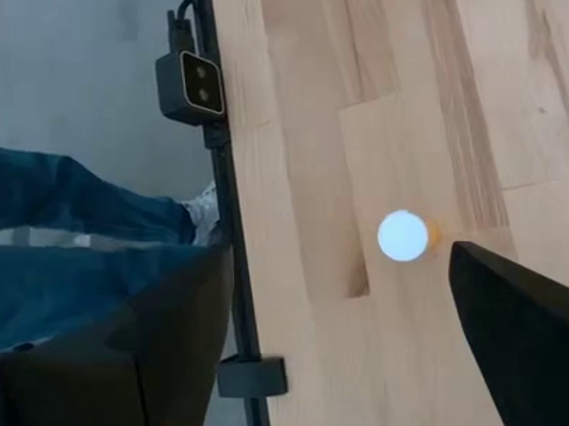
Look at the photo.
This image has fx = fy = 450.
Along the gripper's pointing direction, would the cap lie beyond a 8cm advance?
Yes
In the left-right direction, how far is the cap from the fingers? Measure in cm.
right by 4.5
lateral delta fingertips to the black frame rail
Measure in cm.
left by 7.8
Is the gripper going to be short of the black frame rail even after moving 10cm in the direction it points?
Yes
